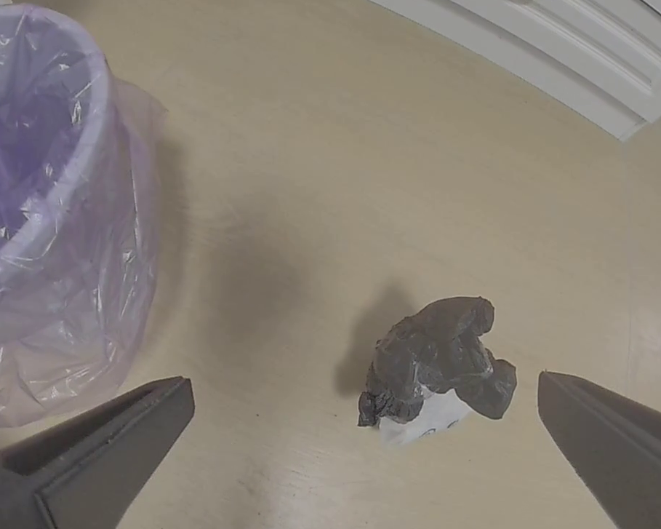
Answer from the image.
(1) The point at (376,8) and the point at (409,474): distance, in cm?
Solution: 75.4 centimetres
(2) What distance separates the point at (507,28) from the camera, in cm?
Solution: 54.5 centimetres
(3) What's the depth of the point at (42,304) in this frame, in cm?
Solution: 16.6 centimetres
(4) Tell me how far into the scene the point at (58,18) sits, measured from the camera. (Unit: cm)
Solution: 19.0 centimetres
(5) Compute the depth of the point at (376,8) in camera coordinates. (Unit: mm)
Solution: 621 millimetres
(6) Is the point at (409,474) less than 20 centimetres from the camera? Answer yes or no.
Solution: no
